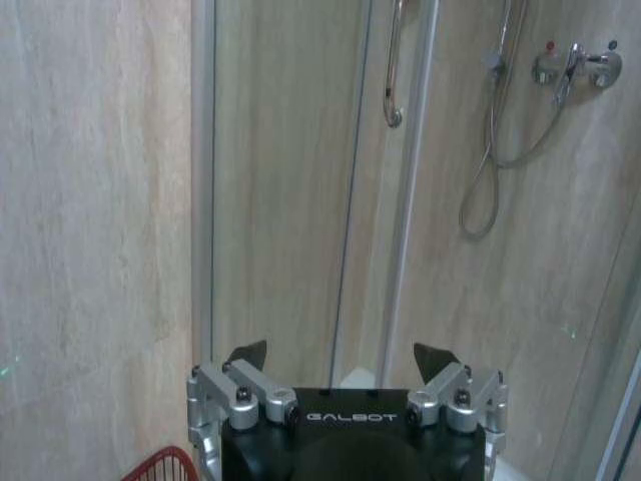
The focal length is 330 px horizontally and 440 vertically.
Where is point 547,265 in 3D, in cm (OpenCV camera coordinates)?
(68.8, 4.5, 102.5)

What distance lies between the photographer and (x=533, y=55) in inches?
38.63

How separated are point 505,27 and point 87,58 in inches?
43.05

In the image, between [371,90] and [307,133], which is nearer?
[307,133]

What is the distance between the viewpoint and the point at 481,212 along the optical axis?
1.129 metres

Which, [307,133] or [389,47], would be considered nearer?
[307,133]

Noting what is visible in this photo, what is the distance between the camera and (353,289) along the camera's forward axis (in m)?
1.270

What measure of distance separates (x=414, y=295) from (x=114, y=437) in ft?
3.392

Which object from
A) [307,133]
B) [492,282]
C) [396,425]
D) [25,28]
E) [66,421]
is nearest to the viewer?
[396,425]

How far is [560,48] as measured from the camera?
94.1 cm

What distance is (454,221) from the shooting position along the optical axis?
46.88 inches

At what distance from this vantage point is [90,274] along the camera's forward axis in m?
0.603

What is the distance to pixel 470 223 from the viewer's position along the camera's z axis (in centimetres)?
115.6

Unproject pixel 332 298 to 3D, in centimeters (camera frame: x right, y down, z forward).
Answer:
(1.7, 13.6, 113.8)

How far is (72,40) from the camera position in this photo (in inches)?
20.27

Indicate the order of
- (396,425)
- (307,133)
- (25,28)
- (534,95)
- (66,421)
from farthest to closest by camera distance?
(534,95), (307,133), (66,421), (25,28), (396,425)

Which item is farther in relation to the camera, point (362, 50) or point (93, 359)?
point (362, 50)

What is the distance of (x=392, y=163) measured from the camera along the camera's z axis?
125.1 cm

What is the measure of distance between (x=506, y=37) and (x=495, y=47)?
0.114 ft

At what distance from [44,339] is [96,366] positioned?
9.8 cm

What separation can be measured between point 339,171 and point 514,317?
27.27 inches

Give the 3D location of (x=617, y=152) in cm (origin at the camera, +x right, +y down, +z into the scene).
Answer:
(78.5, -18.9, 89.1)

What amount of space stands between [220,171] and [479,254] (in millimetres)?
893
